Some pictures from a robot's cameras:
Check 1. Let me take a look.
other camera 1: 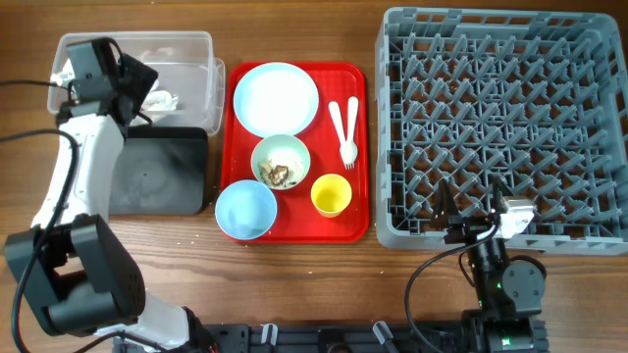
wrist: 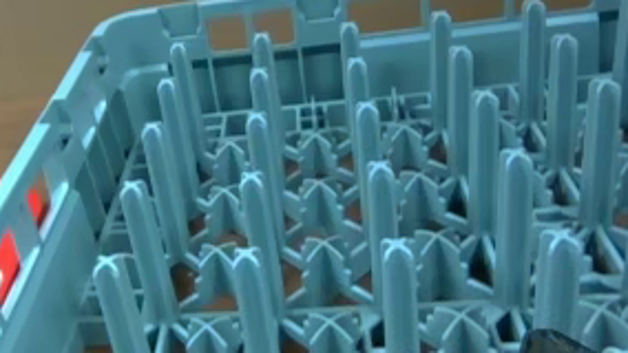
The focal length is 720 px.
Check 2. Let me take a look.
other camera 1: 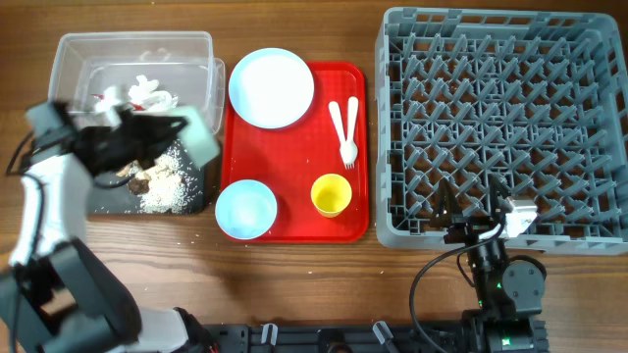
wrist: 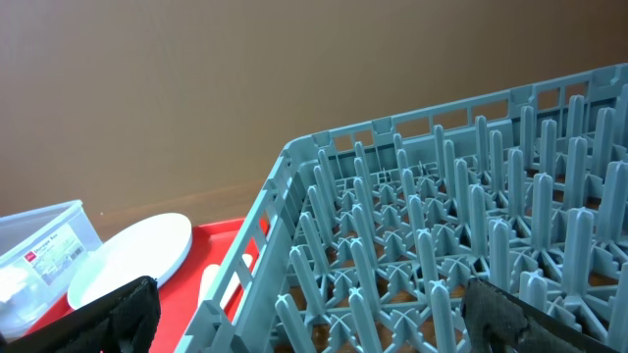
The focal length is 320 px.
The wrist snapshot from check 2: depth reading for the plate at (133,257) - 19.3 in
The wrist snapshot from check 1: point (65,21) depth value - 23.0 in
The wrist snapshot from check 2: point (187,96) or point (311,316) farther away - Point (187,96)
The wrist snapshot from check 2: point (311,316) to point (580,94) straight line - 17.7 in
